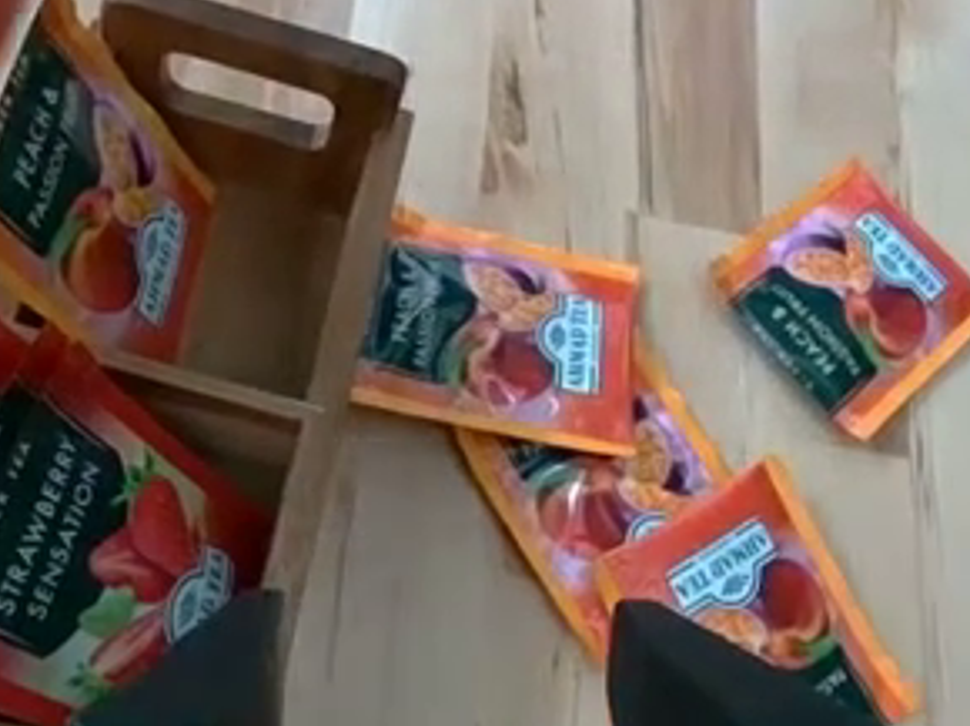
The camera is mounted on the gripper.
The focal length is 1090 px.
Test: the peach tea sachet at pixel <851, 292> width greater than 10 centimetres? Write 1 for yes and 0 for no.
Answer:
0
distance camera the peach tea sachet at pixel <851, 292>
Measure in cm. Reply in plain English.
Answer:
I'd estimate 32.0 centimetres.
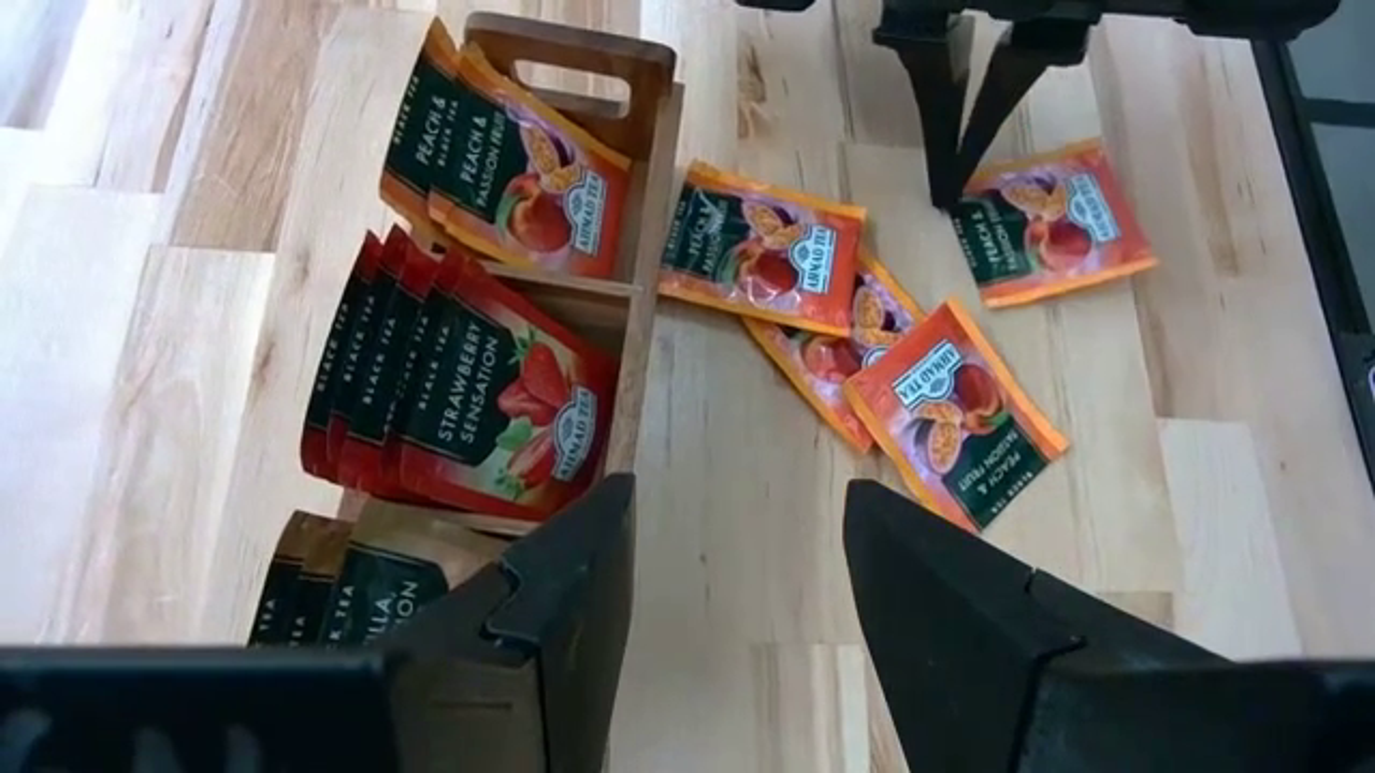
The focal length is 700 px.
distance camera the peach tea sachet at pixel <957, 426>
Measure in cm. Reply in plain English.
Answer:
I'd estimate 26.6 centimetres.
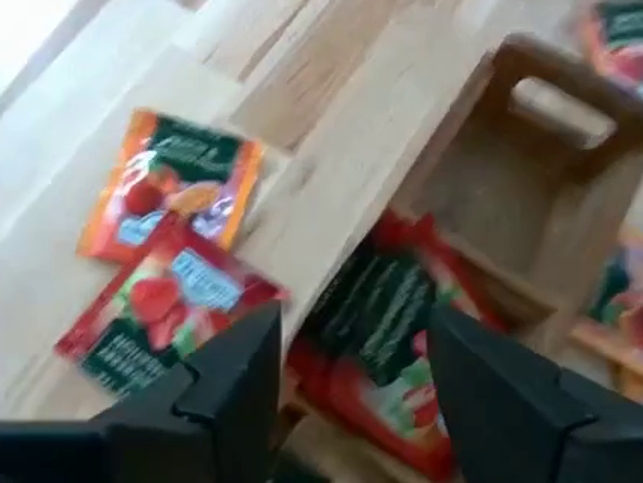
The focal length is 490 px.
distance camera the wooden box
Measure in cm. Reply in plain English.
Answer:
I'd estimate 22.4 centimetres.
